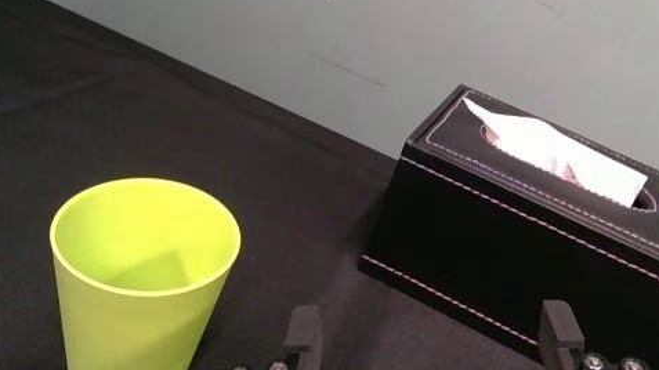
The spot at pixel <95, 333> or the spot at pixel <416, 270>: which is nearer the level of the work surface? The spot at pixel <416, 270> is lower.
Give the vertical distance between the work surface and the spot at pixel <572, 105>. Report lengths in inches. Its height is 1.2 inches.
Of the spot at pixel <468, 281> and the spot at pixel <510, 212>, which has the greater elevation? The spot at pixel <510, 212> is higher.
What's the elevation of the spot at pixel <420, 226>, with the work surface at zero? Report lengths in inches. It's 2.0 inches up.
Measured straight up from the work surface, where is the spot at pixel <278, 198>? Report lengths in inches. Its height is 0.0 inches.
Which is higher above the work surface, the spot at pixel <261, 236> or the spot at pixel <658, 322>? It's the spot at pixel <658, 322>.
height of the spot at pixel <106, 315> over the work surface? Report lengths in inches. It's 2.8 inches up.
